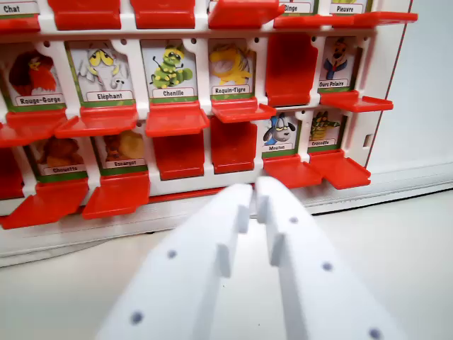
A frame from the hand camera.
The breadth of the yellow animal at <230, 66> is about 2.1 centimeters.
